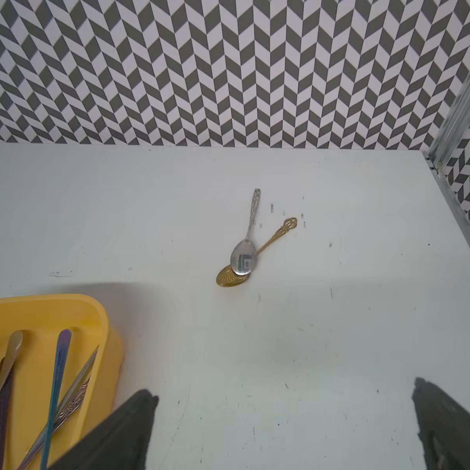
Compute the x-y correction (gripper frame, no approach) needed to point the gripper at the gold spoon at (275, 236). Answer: To center the gold spoon at (275, 236) on the tool axis, the gripper moves 1.2 cm right and 8.4 cm down.
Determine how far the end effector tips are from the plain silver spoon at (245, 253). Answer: Around 29.6 cm to the plain silver spoon at (245, 253).
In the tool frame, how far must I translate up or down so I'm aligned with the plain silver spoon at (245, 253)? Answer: The up/down move of the end effector in its own frame that lines it up with the plain silver spoon at (245, 253) is 9.5 cm down.
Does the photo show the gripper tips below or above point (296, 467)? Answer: The gripper tips appear above point (296, 467) in the photo.
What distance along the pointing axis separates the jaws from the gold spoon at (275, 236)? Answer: Approx. 31.2 cm.
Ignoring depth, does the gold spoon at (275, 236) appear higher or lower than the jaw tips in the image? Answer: In the image, the gold spoon at (275, 236) appears higher than the jaw tips.
